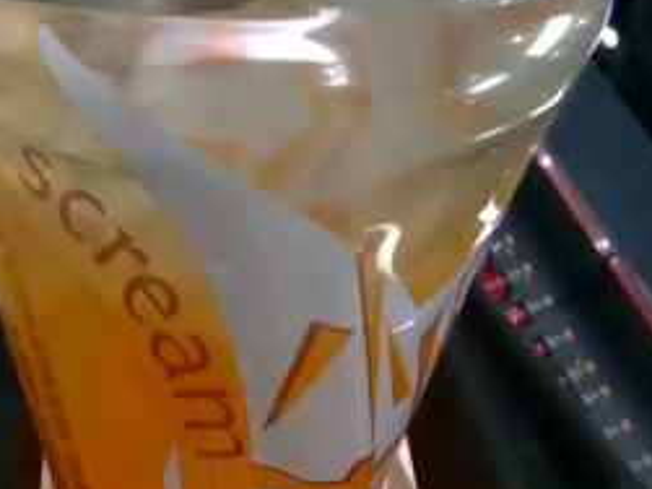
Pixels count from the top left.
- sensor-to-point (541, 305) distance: 2.16m.
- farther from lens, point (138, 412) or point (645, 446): Point (645, 446).
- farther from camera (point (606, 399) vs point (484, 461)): Point (606, 399).
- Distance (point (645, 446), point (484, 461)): 2.10m.
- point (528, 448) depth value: 0.09m.
